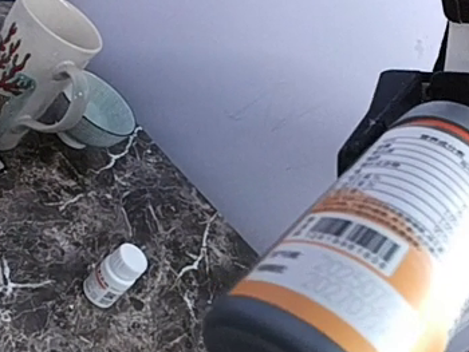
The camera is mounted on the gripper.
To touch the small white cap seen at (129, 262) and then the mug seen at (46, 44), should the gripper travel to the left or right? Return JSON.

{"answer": "left"}

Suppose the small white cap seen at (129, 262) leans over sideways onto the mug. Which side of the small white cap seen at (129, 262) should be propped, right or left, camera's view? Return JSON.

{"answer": "left"}

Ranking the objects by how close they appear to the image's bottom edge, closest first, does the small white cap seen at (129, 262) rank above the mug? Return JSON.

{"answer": "yes"}

